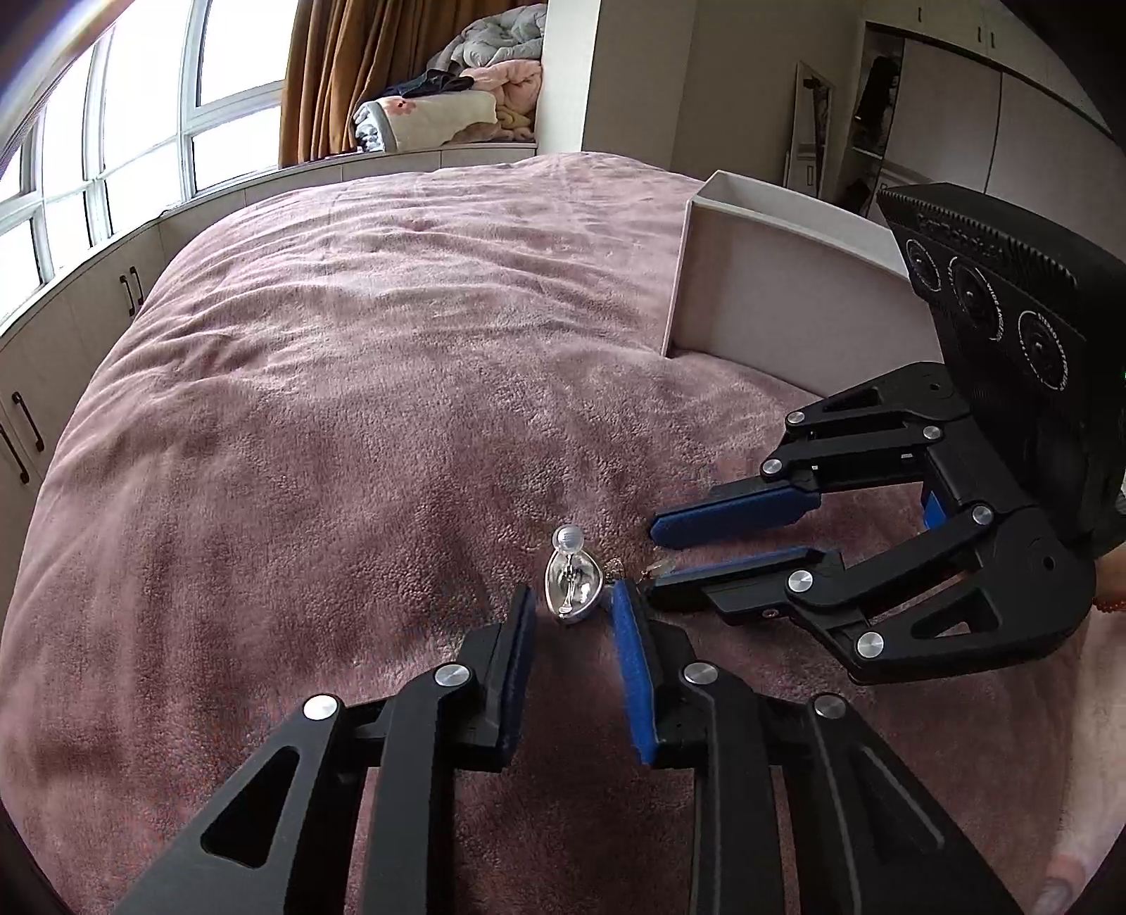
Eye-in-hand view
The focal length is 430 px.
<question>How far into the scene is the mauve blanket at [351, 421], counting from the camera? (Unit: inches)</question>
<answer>Looks like 6.1in.</answer>
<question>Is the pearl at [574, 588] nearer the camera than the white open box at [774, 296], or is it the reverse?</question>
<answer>Closer: the pearl</answer>
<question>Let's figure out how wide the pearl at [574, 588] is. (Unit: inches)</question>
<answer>About 0.7in across.</answer>
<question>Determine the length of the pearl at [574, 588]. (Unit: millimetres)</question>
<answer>I'd say 29mm.</answer>
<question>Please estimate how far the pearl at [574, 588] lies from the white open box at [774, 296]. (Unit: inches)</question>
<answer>7.5in</answer>
